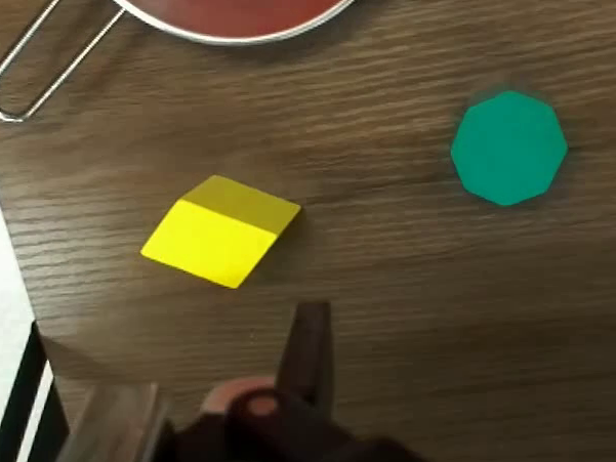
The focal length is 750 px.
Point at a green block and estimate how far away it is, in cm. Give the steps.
Position in the image: (507, 150)
Endpoints: (483, 197), (533, 97)
Apparent size = √((533 - 483)² + (197 - 97)²) = 112 px
Actual size ≈ 4.0 cm
Depth = focal length · actual size / apparent size = 750 · 4.0 / 112 = 26.8 cm
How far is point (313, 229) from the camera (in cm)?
32.7
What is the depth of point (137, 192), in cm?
32.8
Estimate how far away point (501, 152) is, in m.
0.266
